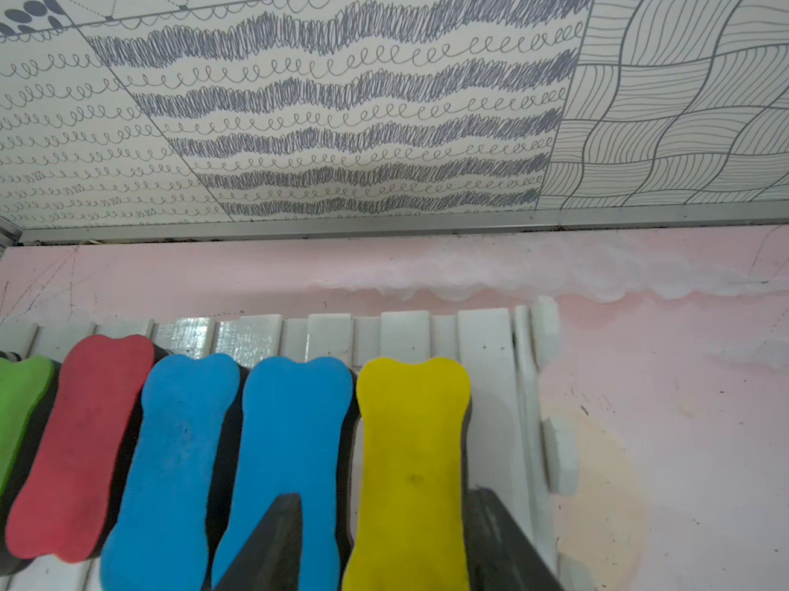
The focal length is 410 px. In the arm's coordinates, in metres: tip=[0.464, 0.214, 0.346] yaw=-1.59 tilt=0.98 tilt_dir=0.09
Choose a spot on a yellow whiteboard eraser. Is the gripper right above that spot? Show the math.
Yellow whiteboard eraser: at (411, 428)
Where the gripper would land: (392, 514)
Error right in the picture ~ 0.007 m
Error up in the picture ~ 0.022 m
Picture right, in the arm's axes = (cos(yaw), sin(yaw)) = (cos(-1.59), sin(-1.59)) = (-0.019, -1.000)
Picture up, in the arm's axes = (-sin(yaw), cos(yaw)) = (1.000, -0.019)
Move = error right * picture right + error up * picture up = 0.007 * (-0.019, -1.000) + 0.022 * (1.000, -0.019) = (0.022, -0.007) m
New position = tip + move = (0.464, 0.214) + (0.022, -0.007) = (0.486, 0.207) m
Length of the move = sqrt(0.022**2 + (-0.007)**2) = 0.023 m
Lined up (within 0.02 m)? 0.023 >= 0.02, so no
